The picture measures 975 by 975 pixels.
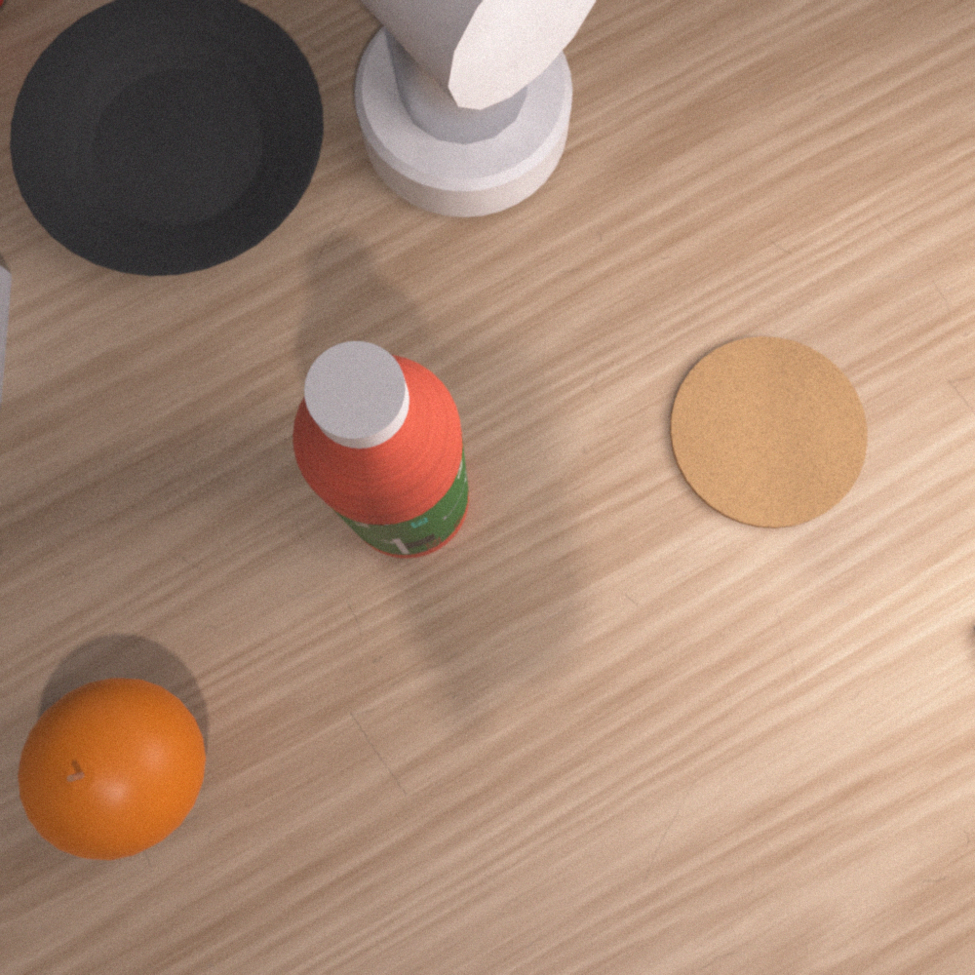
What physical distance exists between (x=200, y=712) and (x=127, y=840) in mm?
74

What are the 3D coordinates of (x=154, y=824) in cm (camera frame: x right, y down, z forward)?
(-13.4, 13.6, 39.1)

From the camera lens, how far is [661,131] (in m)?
0.503

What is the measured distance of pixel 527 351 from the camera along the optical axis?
482mm

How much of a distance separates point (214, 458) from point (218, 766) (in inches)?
5.72

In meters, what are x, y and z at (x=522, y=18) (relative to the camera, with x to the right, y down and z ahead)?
(0.013, -0.178, 0.366)

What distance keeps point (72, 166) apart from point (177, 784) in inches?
12.27

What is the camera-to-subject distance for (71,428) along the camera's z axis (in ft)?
1.559

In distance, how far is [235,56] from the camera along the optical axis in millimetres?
501

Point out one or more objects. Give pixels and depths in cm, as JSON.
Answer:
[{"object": "coaster", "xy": [768, 432], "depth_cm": 47.0}]

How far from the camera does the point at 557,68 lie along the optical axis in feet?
1.547

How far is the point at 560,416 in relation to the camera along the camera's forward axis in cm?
47.5

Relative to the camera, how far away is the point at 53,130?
491 mm

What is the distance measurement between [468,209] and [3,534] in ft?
0.906

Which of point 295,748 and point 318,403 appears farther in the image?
point 295,748

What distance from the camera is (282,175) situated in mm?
486

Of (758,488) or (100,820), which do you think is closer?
(100,820)

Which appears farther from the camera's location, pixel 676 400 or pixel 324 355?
pixel 676 400
